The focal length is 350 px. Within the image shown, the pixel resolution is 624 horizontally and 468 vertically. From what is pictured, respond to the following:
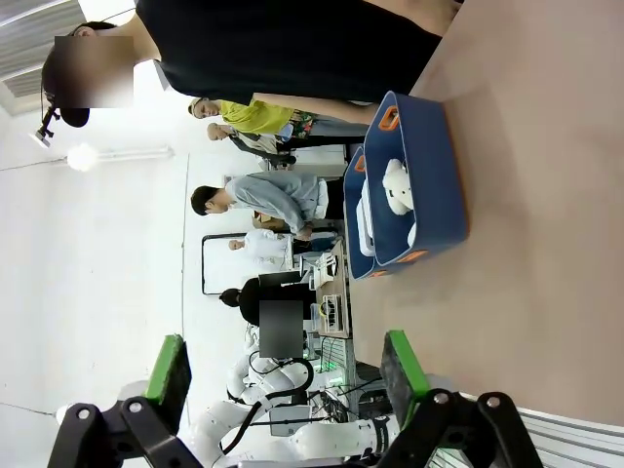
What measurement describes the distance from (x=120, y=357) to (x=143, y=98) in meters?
3.570

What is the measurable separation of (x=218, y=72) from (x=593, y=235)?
2.417 ft

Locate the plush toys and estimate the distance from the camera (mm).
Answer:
(397, 194), 621 mm

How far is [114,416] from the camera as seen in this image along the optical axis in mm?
84

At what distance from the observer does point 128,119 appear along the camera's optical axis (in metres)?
4.195

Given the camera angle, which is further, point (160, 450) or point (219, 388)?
point (219, 388)

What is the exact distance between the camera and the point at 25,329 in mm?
3981

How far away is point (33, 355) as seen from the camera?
3933 millimetres

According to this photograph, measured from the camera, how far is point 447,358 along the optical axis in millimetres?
573

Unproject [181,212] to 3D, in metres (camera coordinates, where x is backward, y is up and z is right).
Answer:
(-5.241, 0.445, -2.038)

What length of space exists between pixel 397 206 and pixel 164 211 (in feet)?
16.917

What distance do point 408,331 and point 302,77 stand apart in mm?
614

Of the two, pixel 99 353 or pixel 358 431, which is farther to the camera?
pixel 99 353

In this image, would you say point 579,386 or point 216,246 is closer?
point 579,386

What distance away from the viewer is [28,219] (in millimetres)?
4363

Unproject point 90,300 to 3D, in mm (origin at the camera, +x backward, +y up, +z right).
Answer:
(-4444, -887, -3281)

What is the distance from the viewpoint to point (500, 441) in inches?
2.88

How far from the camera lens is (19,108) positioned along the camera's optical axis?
329.4 centimetres

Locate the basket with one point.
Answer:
[357, 219]
